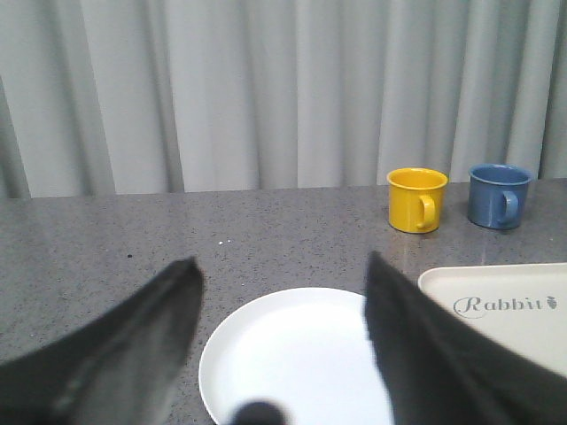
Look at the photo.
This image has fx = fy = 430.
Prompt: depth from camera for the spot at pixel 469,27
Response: Estimated at 65.3 cm.

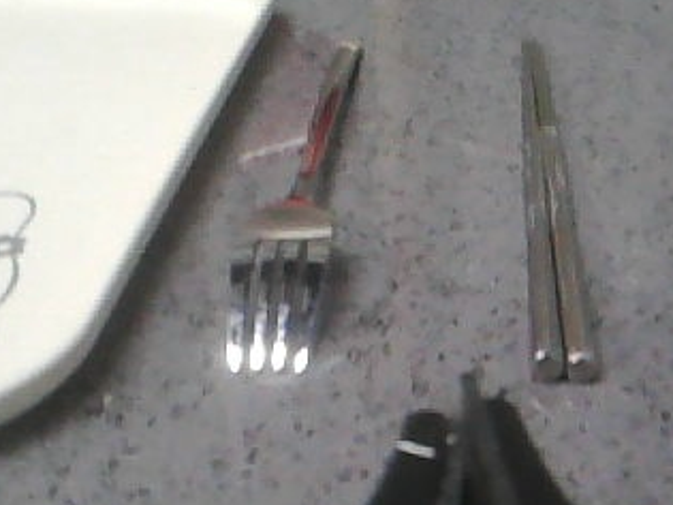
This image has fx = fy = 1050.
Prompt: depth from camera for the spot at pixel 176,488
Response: Estimated at 21.2 cm.

